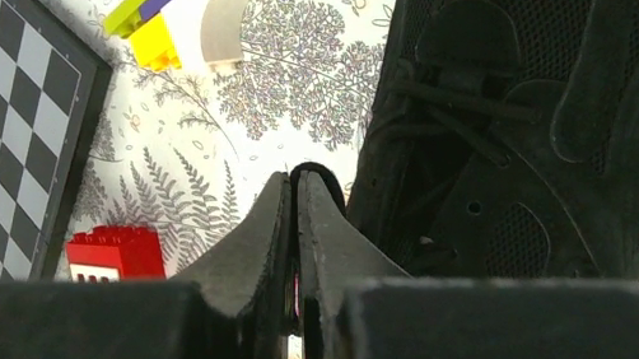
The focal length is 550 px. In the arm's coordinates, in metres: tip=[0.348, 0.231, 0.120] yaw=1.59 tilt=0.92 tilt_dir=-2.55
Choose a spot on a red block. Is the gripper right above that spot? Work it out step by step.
Red block: at (112, 253)
Where the gripper would land: (358, 161)
Offset right in the image: about -0.208 m
Offset up in the image: about -0.098 m
Image right, in the arm's axes = (cos(yaw), sin(yaw)) = (cos(1.59), sin(1.59)) = (-0.019, 1.000)
Image up, in the arm's axes = (-sin(yaw), cos(yaw)) = (-1.000, -0.019)
Move = offset right * image right + offset up * image up = -0.208 * (-0.019, 1.000) + (-0.098) * (-1.000, -0.019) = (0.102, -0.206) m
New position = tip + move = (0.348, 0.231) + (0.102, -0.206) = (0.450, 0.025) m
Length of the move = sqrt(0.102^2 + (-0.206)^2) = 0.230 m
Lined up (within 0.02 m)? 0.230 >= 0.02, so no
